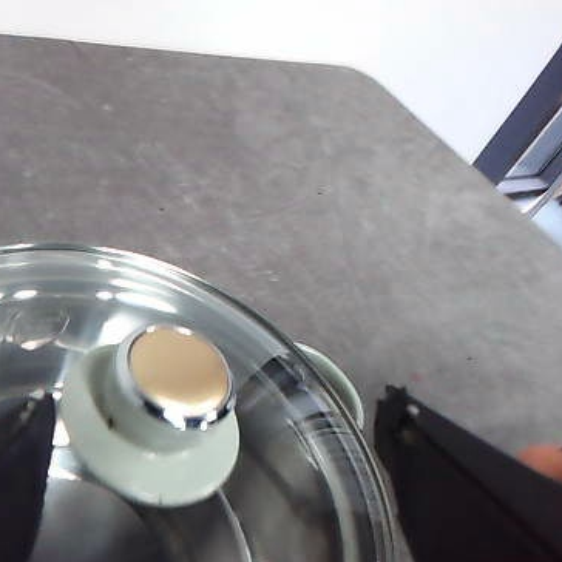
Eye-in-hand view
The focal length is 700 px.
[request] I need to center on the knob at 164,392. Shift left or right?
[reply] My answer: left.
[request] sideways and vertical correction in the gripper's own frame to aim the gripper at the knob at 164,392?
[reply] Shift 19 mm left and 53 mm down.
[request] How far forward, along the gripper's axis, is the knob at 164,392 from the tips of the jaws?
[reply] About 99 mm along the axis.
